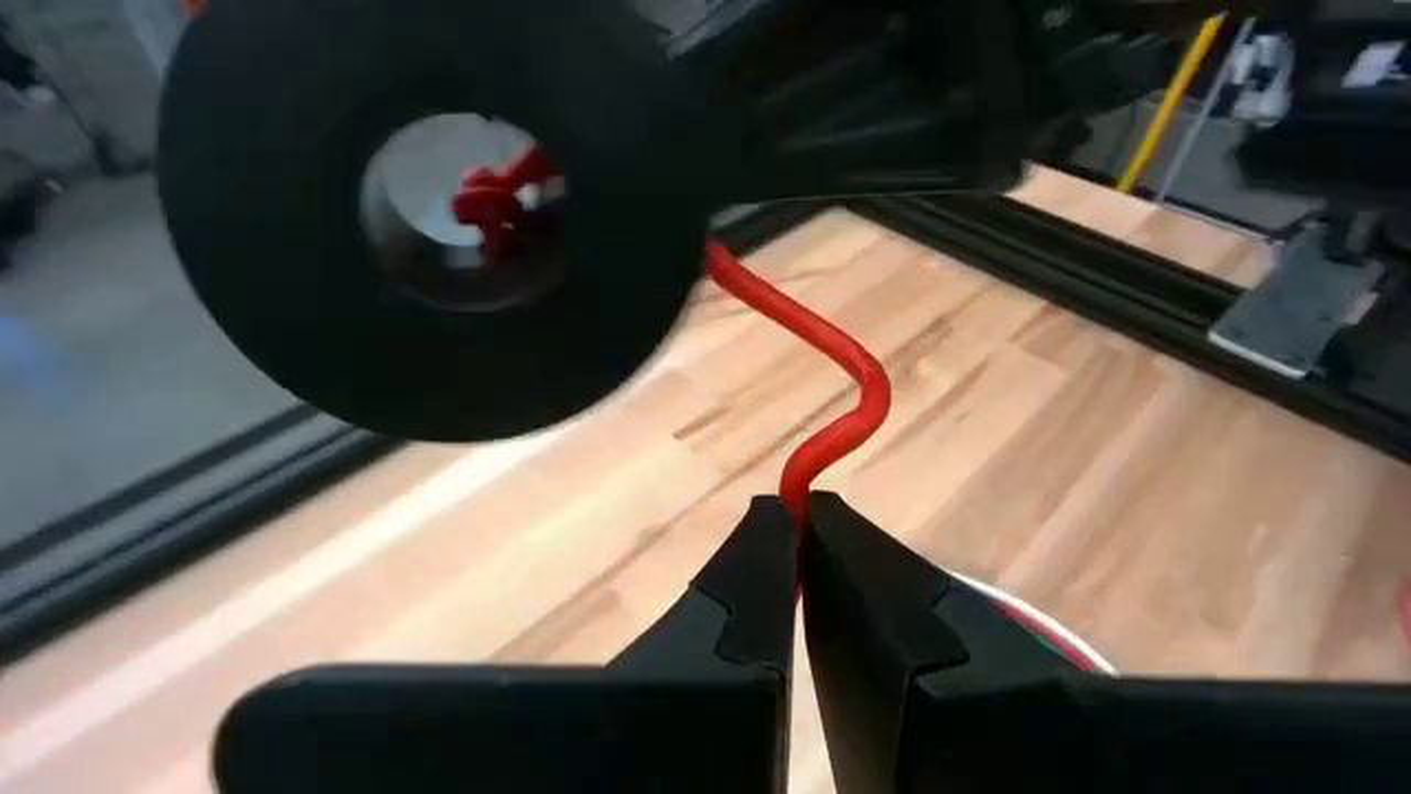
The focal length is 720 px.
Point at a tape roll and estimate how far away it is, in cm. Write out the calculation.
Location: (300, 78)
Edges: (168, 220), (704, 220)
Size in pixels = 704 - 168 = 536 px
Real size: about 6.6 cm
Depth = focal length * real size / size in pixels = 720 * 6.6 / 536 = 8.9 cm
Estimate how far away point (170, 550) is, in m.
0.332
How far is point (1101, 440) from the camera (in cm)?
39.4
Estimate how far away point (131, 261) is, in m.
2.125
